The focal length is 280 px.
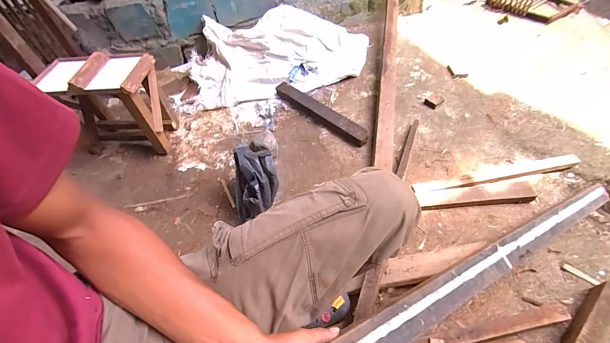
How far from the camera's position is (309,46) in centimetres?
130.1

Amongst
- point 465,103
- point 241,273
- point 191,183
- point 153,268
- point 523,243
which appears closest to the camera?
point 153,268

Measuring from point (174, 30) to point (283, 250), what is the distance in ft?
4.953

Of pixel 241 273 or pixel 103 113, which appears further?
pixel 103 113

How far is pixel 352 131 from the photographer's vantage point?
40.55 inches

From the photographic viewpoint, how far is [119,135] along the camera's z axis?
3.793 feet

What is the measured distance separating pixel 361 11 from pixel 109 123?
139.4 cm

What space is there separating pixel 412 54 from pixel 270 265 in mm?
1374

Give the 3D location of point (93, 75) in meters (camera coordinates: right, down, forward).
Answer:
(-0.709, -0.323, 0.952)

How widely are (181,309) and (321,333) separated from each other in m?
0.178

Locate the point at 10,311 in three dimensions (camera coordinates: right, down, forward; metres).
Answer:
(-0.202, 0.096, 0.194)

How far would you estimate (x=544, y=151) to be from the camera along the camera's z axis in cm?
94.8

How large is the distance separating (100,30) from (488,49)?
6.495 ft

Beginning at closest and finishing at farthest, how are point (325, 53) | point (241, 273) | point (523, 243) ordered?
point (241, 273), point (523, 243), point (325, 53)

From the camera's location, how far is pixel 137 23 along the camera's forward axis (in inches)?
53.92

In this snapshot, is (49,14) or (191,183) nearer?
(191,183)

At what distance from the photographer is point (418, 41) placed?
155.8 centimetres

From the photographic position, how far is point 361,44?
1398mm

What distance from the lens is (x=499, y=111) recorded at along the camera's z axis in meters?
1.091

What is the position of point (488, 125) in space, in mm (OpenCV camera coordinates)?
(676, -171, 1048)

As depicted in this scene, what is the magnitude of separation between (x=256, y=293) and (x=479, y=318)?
0.579 metres

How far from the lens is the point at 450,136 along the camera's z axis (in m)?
1.023

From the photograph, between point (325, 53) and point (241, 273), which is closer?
point (241, 273)
